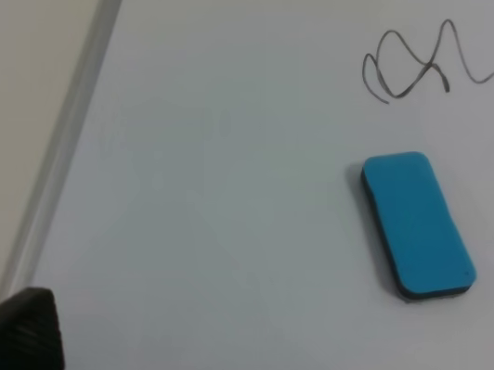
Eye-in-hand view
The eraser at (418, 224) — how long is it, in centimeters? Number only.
9.5
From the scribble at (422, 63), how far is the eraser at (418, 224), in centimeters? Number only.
14.5
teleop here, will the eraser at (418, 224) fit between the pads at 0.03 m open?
No.
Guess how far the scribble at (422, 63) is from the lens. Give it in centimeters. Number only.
42.4
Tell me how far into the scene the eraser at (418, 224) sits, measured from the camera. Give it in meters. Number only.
0.342
